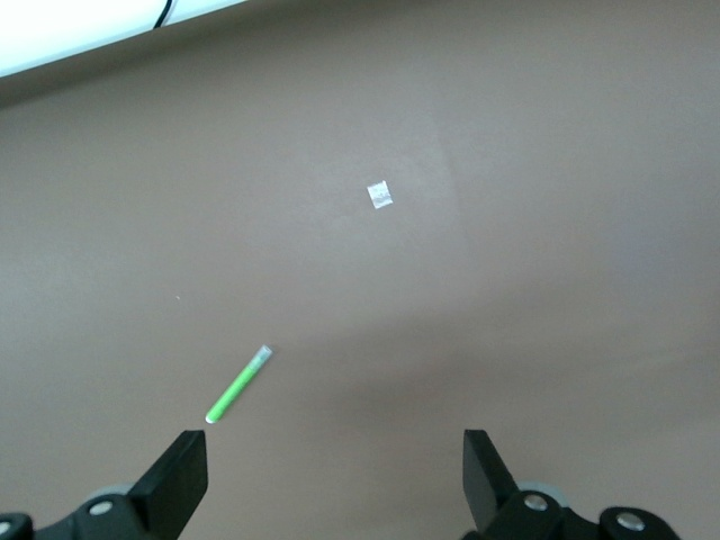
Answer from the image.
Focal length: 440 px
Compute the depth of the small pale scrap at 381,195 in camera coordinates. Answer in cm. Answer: Somewhere near 55.4cm.
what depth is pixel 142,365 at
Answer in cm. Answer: Roughly 59.9cm from the viewpoint.
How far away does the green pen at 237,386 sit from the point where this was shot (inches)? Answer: About 23.0in.
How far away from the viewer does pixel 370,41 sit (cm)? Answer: 54.0cm.
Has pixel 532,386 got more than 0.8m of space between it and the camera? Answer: no
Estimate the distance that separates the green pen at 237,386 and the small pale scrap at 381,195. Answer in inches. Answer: I'd say 12.5in.
